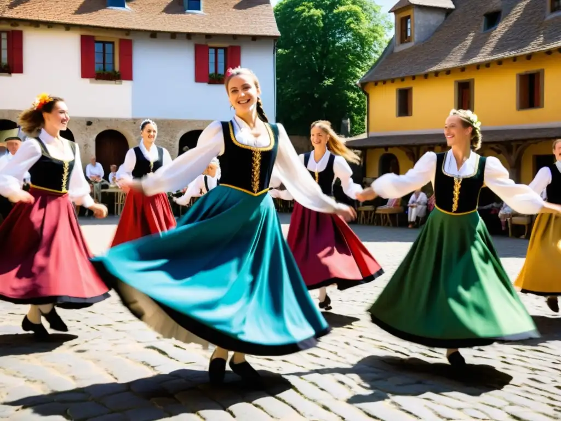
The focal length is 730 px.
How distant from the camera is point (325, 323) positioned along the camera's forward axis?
431 centimetres

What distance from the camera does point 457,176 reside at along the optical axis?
16.7 ft

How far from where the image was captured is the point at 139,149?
8391 mm

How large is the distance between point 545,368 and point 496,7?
2209 cm

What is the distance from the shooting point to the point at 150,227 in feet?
26.3

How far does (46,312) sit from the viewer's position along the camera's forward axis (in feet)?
19.5

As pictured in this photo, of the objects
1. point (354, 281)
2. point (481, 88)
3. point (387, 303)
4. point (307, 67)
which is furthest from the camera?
point (307, 67)

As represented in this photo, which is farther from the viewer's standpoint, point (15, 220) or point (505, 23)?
point (505, 23)

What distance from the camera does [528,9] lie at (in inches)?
936

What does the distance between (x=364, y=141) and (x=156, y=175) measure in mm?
22860

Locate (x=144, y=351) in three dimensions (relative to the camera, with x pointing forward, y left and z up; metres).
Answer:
(5.17, 0.96, -0.99)

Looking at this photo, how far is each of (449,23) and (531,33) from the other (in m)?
4.96

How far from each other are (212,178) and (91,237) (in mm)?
7608

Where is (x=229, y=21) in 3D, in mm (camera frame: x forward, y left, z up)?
(26688, 1849, 6887)

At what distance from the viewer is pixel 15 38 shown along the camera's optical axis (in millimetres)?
24625

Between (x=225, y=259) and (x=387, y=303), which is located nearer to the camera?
(x=225, y=259)

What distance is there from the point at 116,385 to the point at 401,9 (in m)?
25.3

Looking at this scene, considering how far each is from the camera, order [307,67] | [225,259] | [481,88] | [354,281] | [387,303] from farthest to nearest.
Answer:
[307,67] → [481,88] → [354,281] → [387,303] → [225,259]

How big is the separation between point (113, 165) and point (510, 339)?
22579 millimetres

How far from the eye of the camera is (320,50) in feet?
129

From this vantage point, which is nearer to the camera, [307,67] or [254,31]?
[254,31]

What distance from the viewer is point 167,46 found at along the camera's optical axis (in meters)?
26.2

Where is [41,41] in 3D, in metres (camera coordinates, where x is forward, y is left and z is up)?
(24.95, 8.14, 5.77)
